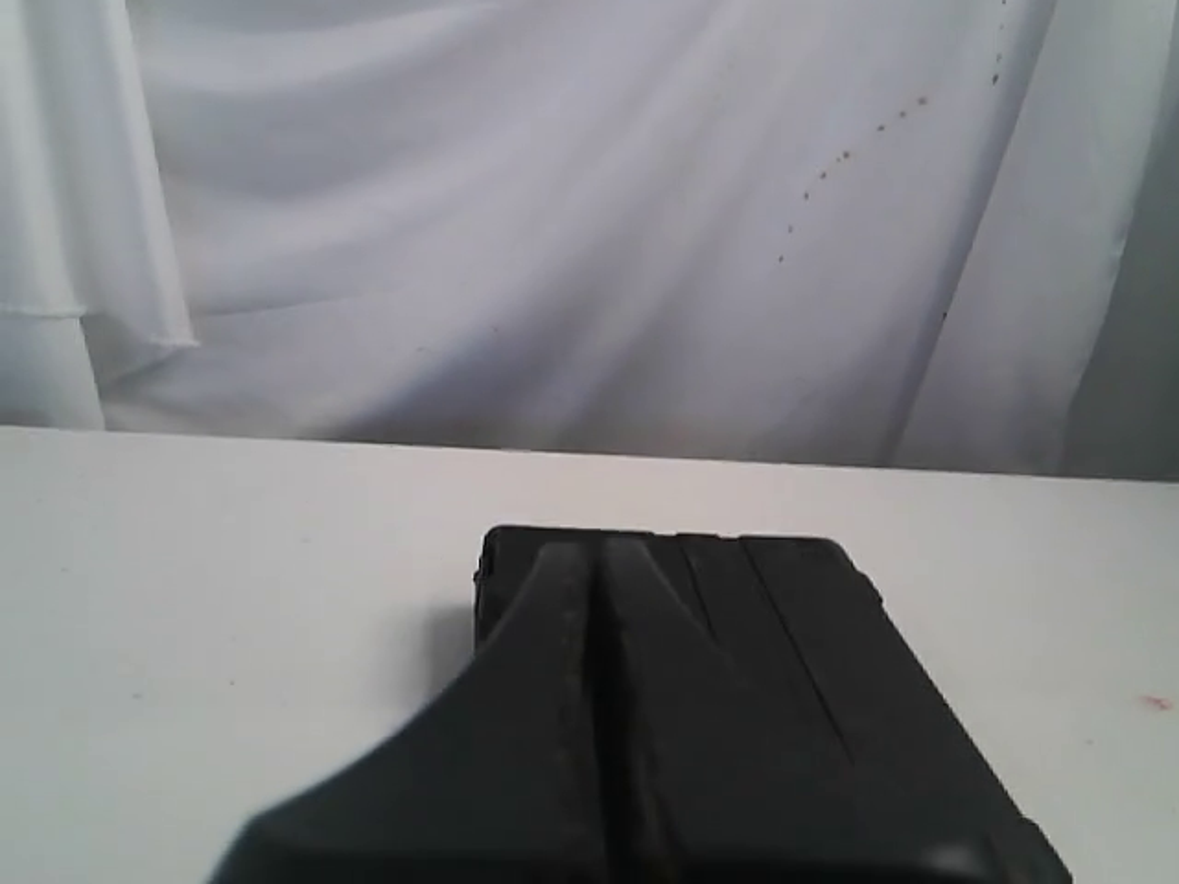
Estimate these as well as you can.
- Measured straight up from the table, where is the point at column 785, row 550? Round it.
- about 0.06 metres
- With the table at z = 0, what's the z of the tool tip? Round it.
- about 0.25 metres
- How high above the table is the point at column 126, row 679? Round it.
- about 0.00 metres
